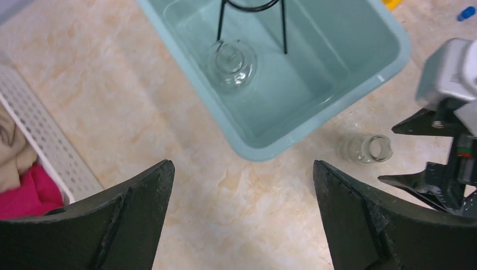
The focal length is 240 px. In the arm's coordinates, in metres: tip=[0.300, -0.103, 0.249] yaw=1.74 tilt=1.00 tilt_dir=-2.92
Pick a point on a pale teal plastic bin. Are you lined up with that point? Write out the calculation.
Pale teal plastic bin: pixel (350, 43)
Where the gripper would land if lowered vertically: (253, 166)
Error right in the image ≈ 0.134 m
Error up in the image ≈ 0.166 m
Image right, in the arm's axes = (cos(yaw), sin(yaw)) = (cos(1.74), sin(1.74)) = (-0.168, 0.986)
Image up, in the arm's axes = (-sin(yaw), cos(yaw)) = (-0.986, -0.168)
Move = error right * image right + error up * image up = 0.134 * (-0.168, 0.986) + 0.166 * (-0.986, -0.168) = (-0.186, 0.104) m
Target = tip + move = (0.300, -0.103) + (-0.186, 0.104) = (0.114, 0.001) m
Length of the move = sqrt((-0.186)^2 + 0.104^2) = 0.213 m
Lined up (within 0.02 m)? 0.213 >= 0.02, so no
